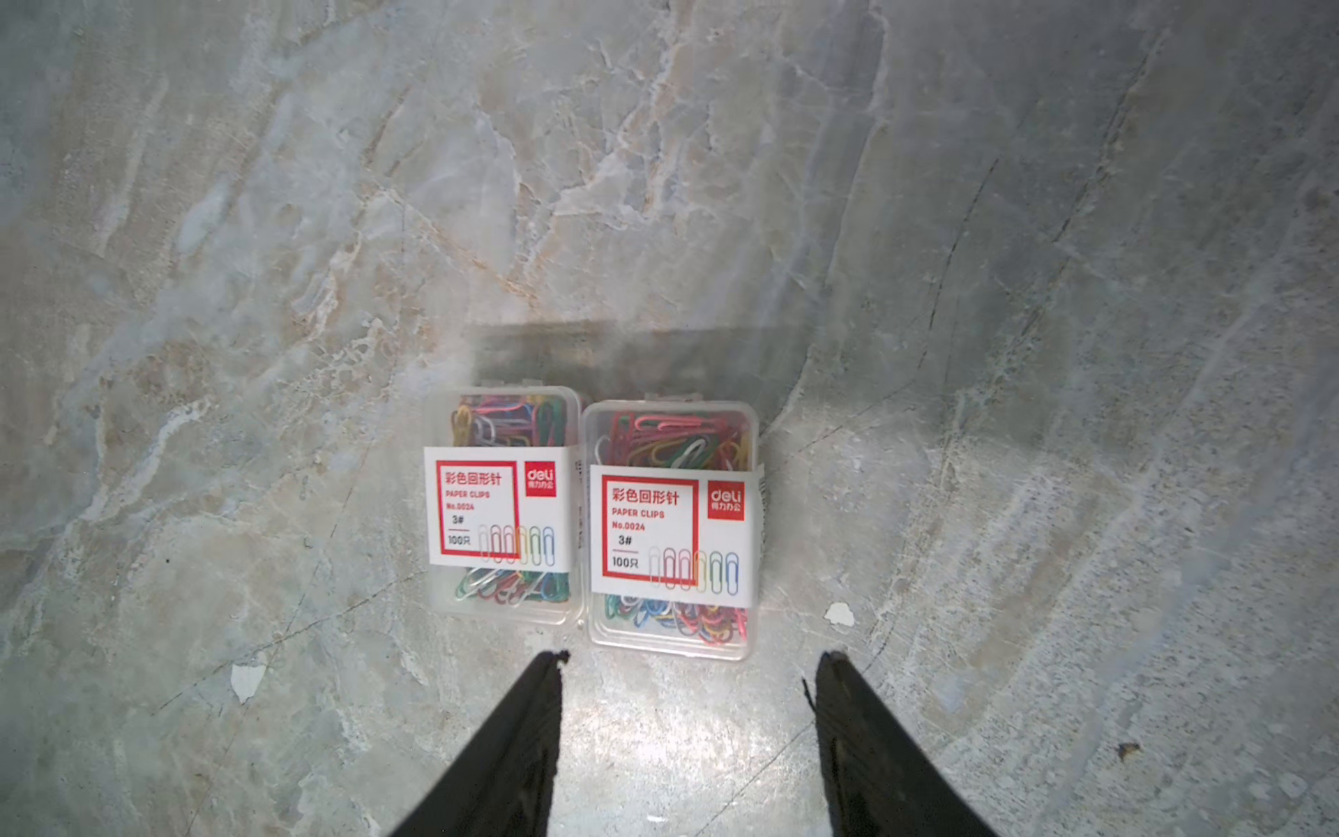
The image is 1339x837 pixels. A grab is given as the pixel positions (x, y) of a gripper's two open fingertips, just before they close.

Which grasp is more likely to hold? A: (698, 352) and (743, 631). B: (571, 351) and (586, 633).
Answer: B

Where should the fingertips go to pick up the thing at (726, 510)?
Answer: [[581, 631], [614, 359]]

